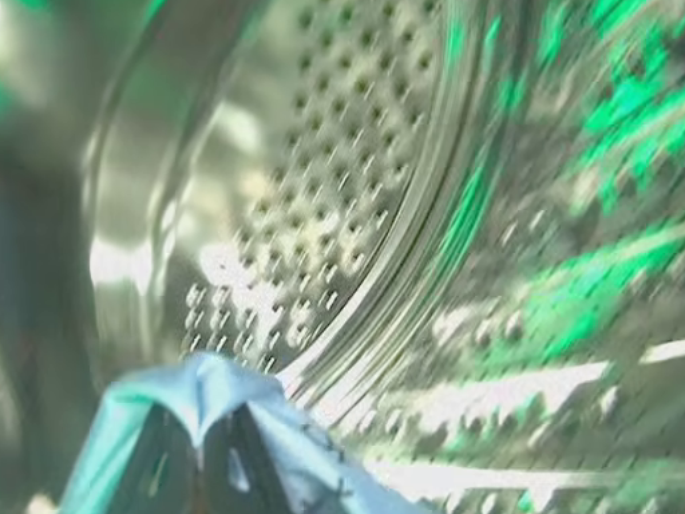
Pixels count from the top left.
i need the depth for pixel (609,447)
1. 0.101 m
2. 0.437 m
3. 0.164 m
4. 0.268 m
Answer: 4.
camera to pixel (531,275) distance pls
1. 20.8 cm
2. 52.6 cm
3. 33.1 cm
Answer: 3.
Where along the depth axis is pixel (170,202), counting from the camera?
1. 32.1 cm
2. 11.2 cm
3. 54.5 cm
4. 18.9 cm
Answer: 1.
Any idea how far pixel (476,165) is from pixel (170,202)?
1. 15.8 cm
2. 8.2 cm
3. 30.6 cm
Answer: 1.
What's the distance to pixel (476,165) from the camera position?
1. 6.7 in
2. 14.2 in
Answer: 2.
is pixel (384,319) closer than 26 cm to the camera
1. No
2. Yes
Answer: 1.
